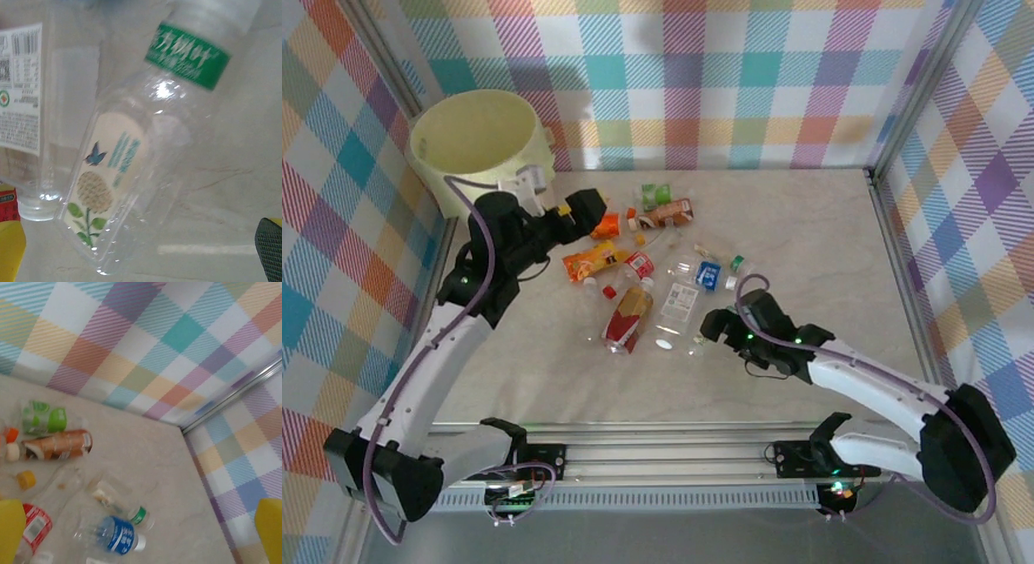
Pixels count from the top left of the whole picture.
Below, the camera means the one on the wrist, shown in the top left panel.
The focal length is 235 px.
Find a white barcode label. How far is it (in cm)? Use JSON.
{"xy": [17, 113], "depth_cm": 17.1}
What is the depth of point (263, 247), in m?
0.088
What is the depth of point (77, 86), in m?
0.206
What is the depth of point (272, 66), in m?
0.127
